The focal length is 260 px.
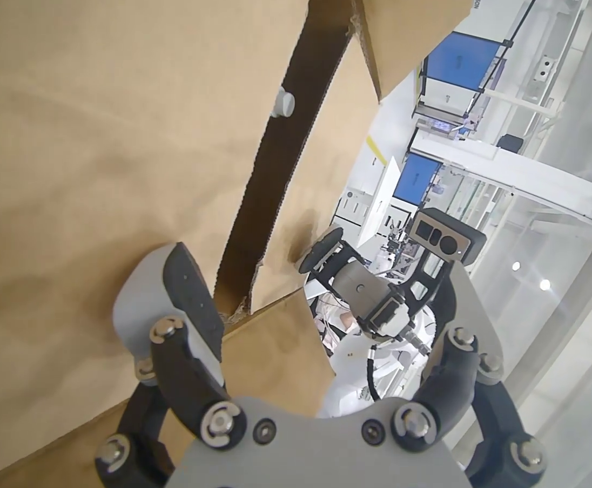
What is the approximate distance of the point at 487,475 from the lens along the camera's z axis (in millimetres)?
54

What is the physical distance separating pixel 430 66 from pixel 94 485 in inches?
190.17

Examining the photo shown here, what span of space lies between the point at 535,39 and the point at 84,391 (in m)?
6.640

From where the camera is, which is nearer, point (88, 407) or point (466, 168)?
point (88, 407)

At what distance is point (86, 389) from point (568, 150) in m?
6.861

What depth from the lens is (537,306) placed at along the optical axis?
4.520 meters

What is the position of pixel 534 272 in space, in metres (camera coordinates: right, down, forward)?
(4.974, 0.604, 4.792)

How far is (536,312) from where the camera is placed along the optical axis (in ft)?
14.793

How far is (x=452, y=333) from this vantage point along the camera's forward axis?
78 mm

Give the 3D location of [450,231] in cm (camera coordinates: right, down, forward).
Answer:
(14.5, -1.2, 22.9)

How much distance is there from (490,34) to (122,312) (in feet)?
13.500

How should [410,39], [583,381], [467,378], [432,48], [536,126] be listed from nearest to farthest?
[467,378], [410,39], [432,48], [583,381], [536,126]

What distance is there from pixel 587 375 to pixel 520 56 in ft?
18.465

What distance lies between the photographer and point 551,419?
3.732 meters

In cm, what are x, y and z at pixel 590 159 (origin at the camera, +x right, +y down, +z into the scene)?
(515.6, -151.6, 376.0)

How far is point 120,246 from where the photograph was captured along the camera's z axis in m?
0.089

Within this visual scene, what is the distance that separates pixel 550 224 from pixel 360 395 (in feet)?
21.962

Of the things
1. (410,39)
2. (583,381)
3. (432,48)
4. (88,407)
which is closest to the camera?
(88,407)

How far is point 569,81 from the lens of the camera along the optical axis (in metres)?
3.903

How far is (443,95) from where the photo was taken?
4.215 meters

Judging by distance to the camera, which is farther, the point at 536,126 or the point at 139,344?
the point at 536,126

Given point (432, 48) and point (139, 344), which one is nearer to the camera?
point (139, 344)

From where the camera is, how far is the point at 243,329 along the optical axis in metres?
0.205
